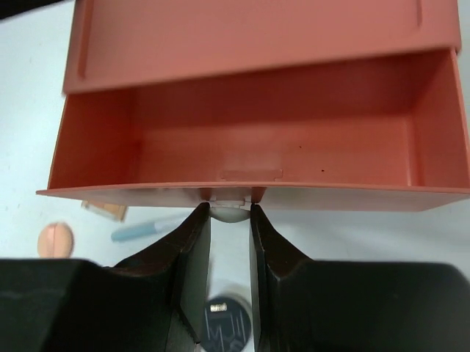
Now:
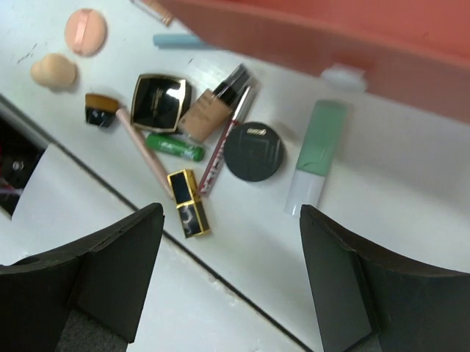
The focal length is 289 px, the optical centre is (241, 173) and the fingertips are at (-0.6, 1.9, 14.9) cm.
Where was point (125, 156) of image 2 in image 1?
out of view
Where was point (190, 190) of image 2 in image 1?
out of view
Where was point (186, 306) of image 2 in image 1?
out of view
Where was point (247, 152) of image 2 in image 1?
[216, 330]
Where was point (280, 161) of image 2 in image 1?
[248, 330]
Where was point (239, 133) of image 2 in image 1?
[205, 313]
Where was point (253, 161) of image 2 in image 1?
[225, 339]
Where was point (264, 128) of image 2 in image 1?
[223, 302]
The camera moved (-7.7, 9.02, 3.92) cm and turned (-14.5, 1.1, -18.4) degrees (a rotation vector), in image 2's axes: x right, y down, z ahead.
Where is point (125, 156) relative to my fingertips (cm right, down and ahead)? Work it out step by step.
Match in image 1: out of view, so can't triangulate
Depth ≈ 35.8 cm
Right of the camera ≈ -14.5 cm
Down from the camera ≈ -2.2 cm
From the fingertips = (right, down, depth) − fingertips = (-14.5, -2.2, 35.8) − (-0.6, 1.9, 14.9) = (-13.9, -4.1, 20.9) cm
Between the fingers? no
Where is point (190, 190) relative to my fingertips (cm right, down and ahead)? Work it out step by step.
Match in image 1: out of view, so can't triangulate
Depth ≈ 31.6 cm
Right of the camera = (x − centre x) × depth ÷ focal length = (190 − 241) × 31.6 ÷ 289 = -5.6 cm
Down from the camera = (y − centre y) × depth ÷ focal length = (190 − 173) × 31.6 ÷ 289 = 1.9 cm
From the fingertips = (right, down, depth) − fingertips = (-5.6, 1.9, 31.6) − (-0.6, 1.9, 14.9) = (-5.0, 0.0, 16.7) cm
Between the fingers? no
